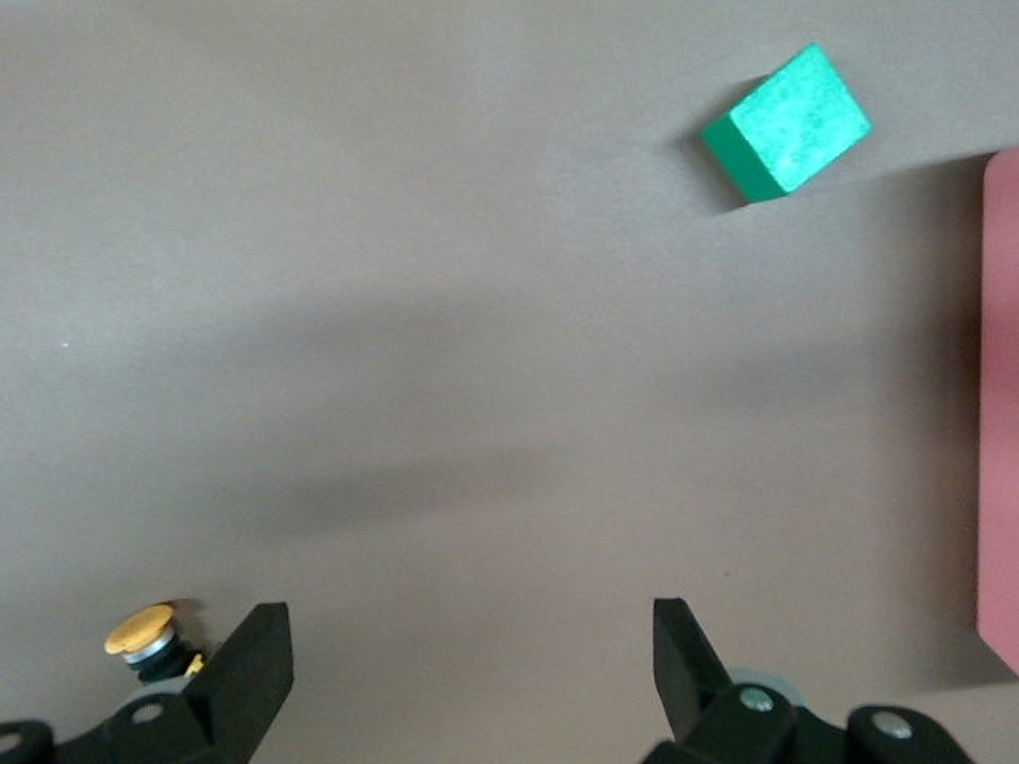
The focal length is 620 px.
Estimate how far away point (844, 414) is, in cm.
35.9
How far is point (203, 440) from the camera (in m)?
0.365
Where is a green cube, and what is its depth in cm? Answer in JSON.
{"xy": [801, 120], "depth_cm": 27.9}
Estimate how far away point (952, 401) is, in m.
0.356
